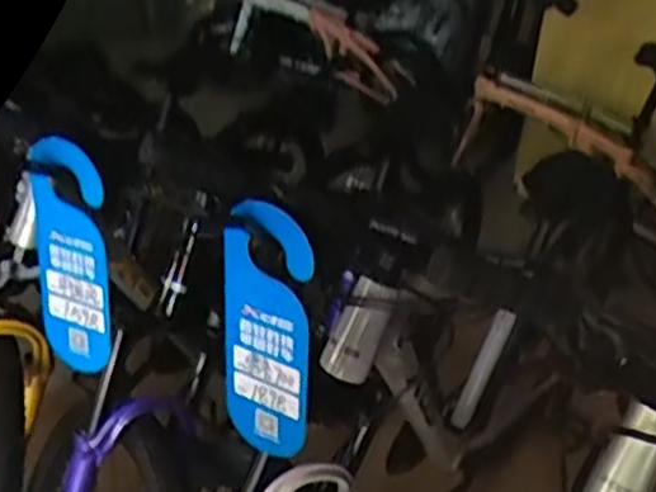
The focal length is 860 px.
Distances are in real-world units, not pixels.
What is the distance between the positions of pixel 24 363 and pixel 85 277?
0.419 meters

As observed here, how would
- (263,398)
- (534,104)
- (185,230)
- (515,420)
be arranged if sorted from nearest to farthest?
(263,398)
(185,230)
(515,420)
(534,104)

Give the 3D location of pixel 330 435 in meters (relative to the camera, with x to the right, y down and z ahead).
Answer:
(0.005, 0.362, 1.642)

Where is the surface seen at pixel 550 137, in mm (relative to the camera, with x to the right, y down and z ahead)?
(744, -364, 2858)

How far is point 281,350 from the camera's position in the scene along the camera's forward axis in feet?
2.616

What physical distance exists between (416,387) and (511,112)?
73.22 inches

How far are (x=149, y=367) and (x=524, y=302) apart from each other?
1.165 meters

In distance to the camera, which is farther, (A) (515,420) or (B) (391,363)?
(A) (515,420)

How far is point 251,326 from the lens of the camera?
0.800m

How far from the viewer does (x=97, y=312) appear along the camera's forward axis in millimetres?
930

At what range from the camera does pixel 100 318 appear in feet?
3.064

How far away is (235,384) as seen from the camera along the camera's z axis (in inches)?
33.16

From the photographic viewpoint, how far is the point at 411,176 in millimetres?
2740

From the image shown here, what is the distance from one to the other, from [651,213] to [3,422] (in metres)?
1.929

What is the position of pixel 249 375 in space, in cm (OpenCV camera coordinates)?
(-7.5, 12.5, 82.8)

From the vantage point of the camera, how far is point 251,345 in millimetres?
812

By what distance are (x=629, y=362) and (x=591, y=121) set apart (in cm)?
210.0

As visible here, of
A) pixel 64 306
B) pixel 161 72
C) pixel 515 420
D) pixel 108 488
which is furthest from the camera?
pixel 161 72

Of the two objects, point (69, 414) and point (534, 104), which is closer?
point (69, 414)

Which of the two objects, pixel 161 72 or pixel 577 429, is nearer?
pixel 577 429

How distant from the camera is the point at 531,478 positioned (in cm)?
157.1

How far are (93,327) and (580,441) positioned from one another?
3.176 ft

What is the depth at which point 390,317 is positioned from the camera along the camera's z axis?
3.084 feet
